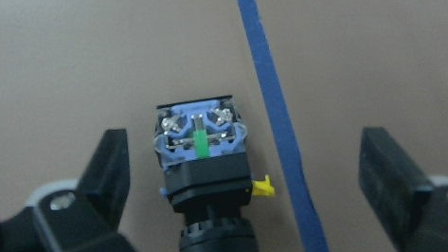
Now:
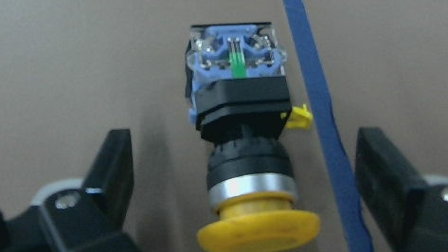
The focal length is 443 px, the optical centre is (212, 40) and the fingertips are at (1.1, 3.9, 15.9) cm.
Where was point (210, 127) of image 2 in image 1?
[179, 206]
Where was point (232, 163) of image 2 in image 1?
[198, 246]
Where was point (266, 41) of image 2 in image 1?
[228, 114]
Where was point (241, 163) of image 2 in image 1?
[206, 247]
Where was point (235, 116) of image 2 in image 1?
[200, 197]
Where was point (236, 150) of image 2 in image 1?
[201, 233]
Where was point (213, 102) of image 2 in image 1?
[180, 185]
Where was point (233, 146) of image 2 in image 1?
[198, 229]
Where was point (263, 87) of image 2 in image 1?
[225, 166]
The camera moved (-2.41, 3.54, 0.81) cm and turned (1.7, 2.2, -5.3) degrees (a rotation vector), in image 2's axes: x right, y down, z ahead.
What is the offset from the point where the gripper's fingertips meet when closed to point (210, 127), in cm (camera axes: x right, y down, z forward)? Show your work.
Same point in image 1: (179, 206)
Lens distortion: small
With the camera's turn undone = (179, 206) rotated by (-1.7, -2.2, 5.3) degrees = (145, 217)
Parallax in y = 217 - 127 = 90 px
Pixels from centre = 217 - 40 = 177 px
Depth = (focal length × move down - pixels from centre × move ahead) / parallax = (443 × 3.54 - 177 × 0.81) / 90 = (1568.22 - 143.37) / 90 = 1424.85 / 90 = 15.8 cm
Right of the camera = (x - centre x) × depth / focal length = (210 - 212) × 15.8 / 443 = -0.1 cm
Down from the camera = (y - centre y) × depth / focal length = (127 - 40) × 15.8 / 443 = 3.1 cm
From the fingertips = (right, down, depth) - fingertips = (-0.1, 3.1, 15.8) - (1.1, 3.9, 15.9) = (-1.2, -0.8, -0.1) cm
Between the fingers? yes
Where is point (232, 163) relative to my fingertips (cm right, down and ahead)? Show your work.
Same point in image 1: (198, 246)
Lens distortion: small
With the camera's turn undone = (198, 246) rotated by (-1.7, -2.2, 5.3) degrees = (161, 260)
Parallax in y = 260 - 163 = 97 px
Pixels from centre = 260 - 40 = 220 px
Depth = (focal length × move down - pixels from centre × move ahead) / parallax = (443 × 3.54 - 220 × 0.81) / 97 = (1568.22 - 178.2) / 97 = 1390.02 / 97 = 14.3 cm
Right of the camera = (x - centre x) × depth / focal length = (232 - 212) × 14.3 / 443 = 0.6 cm
Down from the camera = (y - centre y) × depth / focal length = (163 - 40) × 14.3 / 443 = 4.0 cm
From the fingertips = (right, down, depth) - fingertips = (0.6, 4.0, 14.3) - (1.1, 3.9, 15.9) = (-0.5, 0.1, -1.6) cm
Between the fingers? yes
